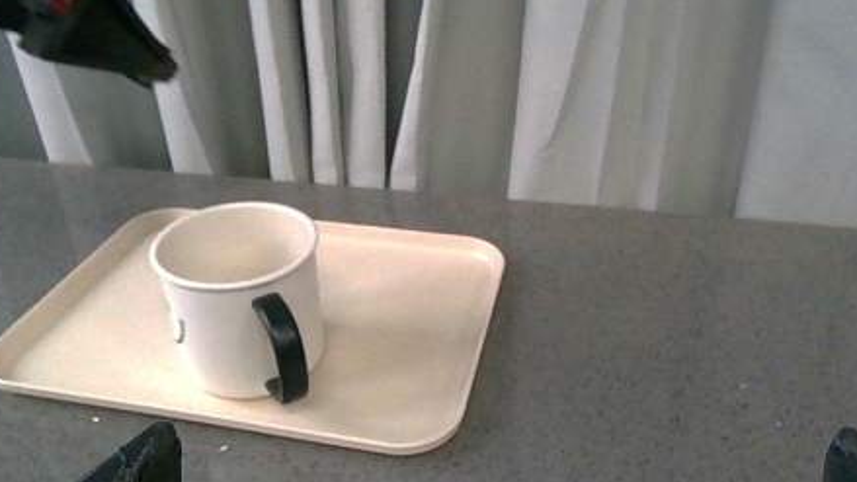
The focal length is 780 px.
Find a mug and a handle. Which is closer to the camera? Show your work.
Mug: at (233, 264), depth ~ 49.3 cm
Handle: at (289, 387), depth ~ 42.5 cm
Compare the depths: 42.5 < 49.3
Closer: handle
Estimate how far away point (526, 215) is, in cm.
66.3
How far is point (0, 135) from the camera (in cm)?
79.8
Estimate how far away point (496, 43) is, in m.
0.625
